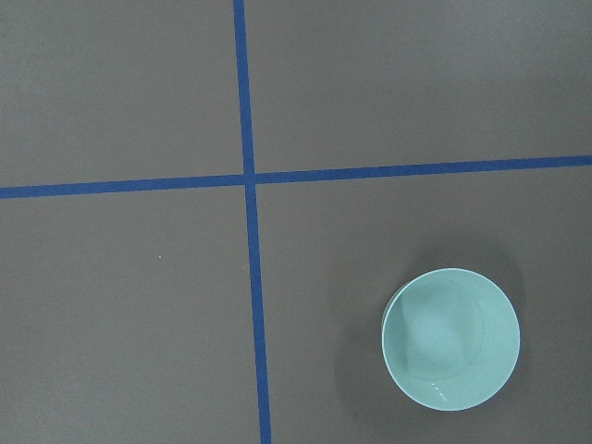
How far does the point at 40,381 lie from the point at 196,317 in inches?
5.95

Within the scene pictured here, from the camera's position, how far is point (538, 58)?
41.9 cm

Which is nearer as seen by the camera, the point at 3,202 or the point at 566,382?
the point at 3,202

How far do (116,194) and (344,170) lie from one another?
213 millimetres

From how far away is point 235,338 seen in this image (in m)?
0.398

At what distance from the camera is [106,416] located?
390mm

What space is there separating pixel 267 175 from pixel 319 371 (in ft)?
0.624

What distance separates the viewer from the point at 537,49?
16.52 inches

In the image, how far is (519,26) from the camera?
41.9cm

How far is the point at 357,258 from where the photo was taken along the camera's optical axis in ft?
1.333

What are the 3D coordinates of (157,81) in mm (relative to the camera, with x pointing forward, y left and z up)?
(399, 128, 132)

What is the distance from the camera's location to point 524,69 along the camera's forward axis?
41.8 centimetres

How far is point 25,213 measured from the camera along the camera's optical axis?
39.0 centimetres

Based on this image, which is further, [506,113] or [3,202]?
[506,113]

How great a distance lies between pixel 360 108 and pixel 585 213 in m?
0.243

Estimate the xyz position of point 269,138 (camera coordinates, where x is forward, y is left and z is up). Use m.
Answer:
(0.404, 0.025, 0.081)

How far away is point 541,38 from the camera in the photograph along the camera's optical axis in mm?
420

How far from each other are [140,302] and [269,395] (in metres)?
0.147

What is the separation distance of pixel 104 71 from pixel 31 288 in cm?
20.9

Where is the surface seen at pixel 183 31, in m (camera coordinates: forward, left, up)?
(0.401, 0.105, 0.179)
